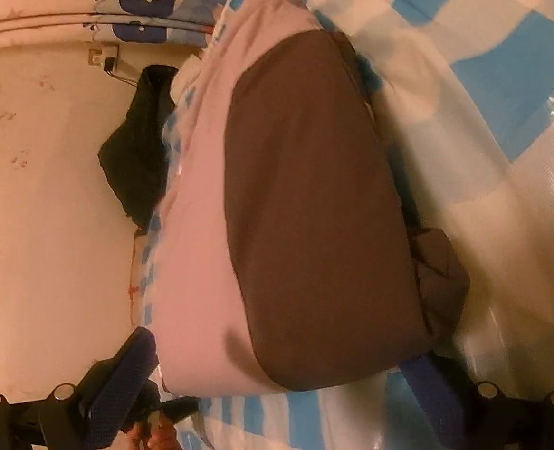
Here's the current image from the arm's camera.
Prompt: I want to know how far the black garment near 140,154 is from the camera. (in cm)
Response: Somewhere near 92.6 cm.

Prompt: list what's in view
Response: A pink and brown folded cloth item, a dark piece of fabric, a blue and white checked sheet, a wall and the gripper's fingers.

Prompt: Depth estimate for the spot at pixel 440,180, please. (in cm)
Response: 11.5 cm.

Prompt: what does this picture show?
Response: A gripper is positioned around a pink and brown piece of folded fabric lying on a blue and white checked sheet next to a wall.

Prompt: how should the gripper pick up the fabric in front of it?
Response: Pinch a fold firmly and lift slowly.

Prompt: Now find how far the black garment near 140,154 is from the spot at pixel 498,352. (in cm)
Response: Best guess: 105.9 cm.

